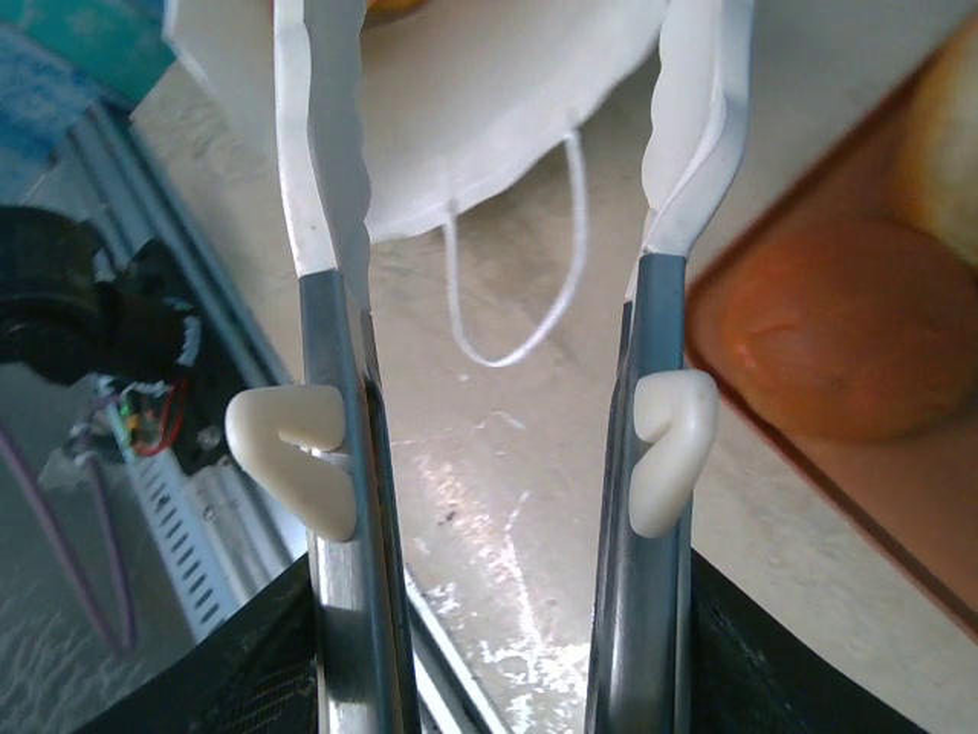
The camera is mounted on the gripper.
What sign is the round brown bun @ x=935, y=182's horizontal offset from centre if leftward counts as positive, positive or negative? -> negative
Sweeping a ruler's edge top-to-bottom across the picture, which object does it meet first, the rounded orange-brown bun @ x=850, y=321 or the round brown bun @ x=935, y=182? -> the round brown bun
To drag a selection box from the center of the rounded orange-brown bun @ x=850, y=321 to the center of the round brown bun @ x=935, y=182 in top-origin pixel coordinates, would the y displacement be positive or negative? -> negative
